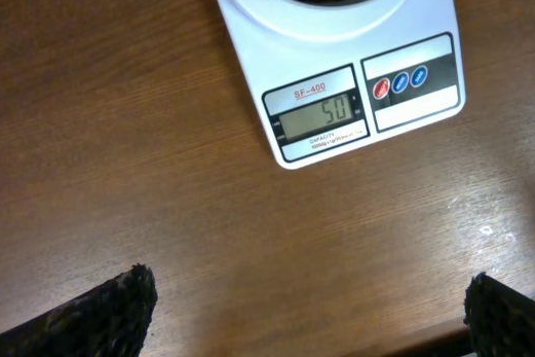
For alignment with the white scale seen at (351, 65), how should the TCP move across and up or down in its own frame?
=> 25mm right, then 37mm up.
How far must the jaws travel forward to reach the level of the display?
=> About 168mm.
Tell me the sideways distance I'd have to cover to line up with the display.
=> 10mm right.
